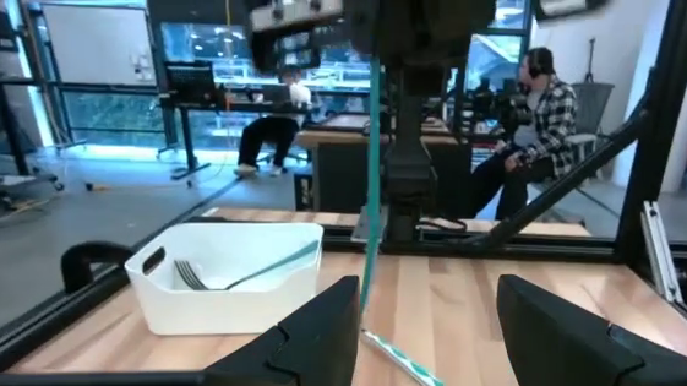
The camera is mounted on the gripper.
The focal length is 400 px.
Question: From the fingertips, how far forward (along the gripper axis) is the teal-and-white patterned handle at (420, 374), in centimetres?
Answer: 20.7 cm

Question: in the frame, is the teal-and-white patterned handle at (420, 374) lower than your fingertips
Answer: yes

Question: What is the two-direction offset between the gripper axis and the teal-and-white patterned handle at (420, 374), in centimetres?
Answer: 1.5 cm to the right; 20.5 cm down

